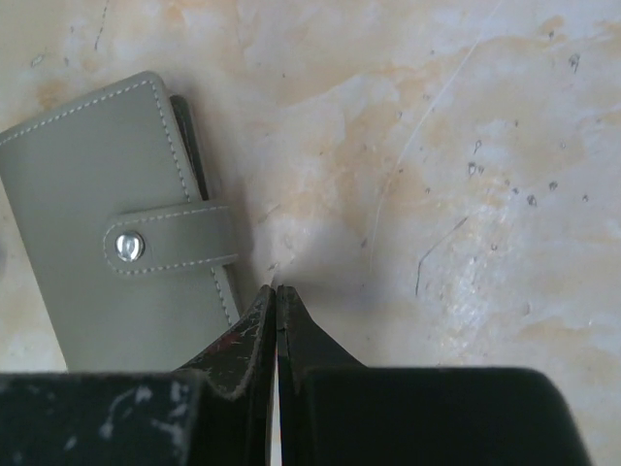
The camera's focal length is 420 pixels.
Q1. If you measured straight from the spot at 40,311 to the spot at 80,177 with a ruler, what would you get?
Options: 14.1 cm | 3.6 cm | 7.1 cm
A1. 7.1 cm

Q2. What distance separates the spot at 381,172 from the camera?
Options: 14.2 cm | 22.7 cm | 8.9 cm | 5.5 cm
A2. 14.2 cm

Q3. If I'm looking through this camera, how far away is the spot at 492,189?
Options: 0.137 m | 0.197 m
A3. 0.137 m

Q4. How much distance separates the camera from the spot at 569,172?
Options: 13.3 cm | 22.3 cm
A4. 13.3 cm

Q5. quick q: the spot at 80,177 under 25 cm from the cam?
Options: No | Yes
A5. Yes

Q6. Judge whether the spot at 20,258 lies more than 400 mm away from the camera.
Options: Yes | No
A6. No

